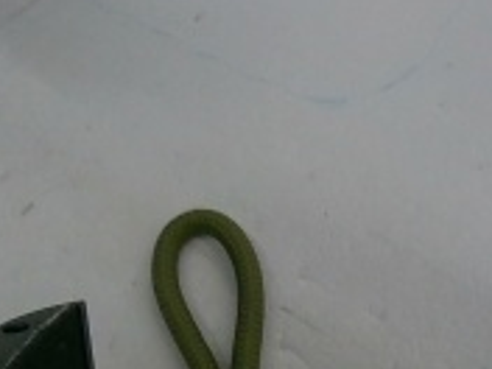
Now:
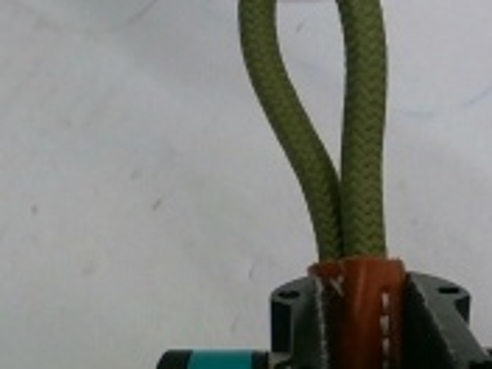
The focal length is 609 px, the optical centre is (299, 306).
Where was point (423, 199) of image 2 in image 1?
[337, 191]
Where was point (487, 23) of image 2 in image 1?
[404, 7]
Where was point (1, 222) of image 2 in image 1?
out of view
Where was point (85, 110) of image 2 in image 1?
out of view
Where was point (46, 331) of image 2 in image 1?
out of view
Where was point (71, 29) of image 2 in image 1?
out of view
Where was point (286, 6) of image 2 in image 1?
out of view
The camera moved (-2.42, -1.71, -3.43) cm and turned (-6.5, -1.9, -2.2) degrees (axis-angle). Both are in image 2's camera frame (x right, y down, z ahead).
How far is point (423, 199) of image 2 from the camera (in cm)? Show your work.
In image 1: (337, 191)
Lens distortion: small
With the camera's turn undone = (337, 191) rotated by (6.5, 1.9, 2.2) degrees = (365, 119)
Disparity in y = 119 − 199 = -80 px
Pixels from centre = 119 − 306 = -187 px
Depth = (focal length × move down − pixels from centre × move ahead) ÷ disparity = (609 × (-1.71) − (-187) × (-3.43)) ÷ (-80) = (-1041.39 − 641.41) ÷ (-80) = -1682.8 ÷ (-80) = 21.0 cm
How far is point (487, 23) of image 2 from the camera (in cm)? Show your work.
In image 1: (404, 7)
Lens distortion: small
With the camera's turn undone = (404, 7) rotated by (6.5, 1.9, 2.2) degrees = (446, -82)
Disparity in y = -82 − 23 = -105 px
Pixels from centre = -82 − 306 = -388 px
Depth = (focal length × move down − pixels from centre × move ahead) ÷ disparity = (609 × (-1.71) − (-388) × (-3.43)) ÷ (-105) = (-1041.39 − 1330.84) ÷ (-105) = -2372.23 ÷ (-105) = 22.6 cm
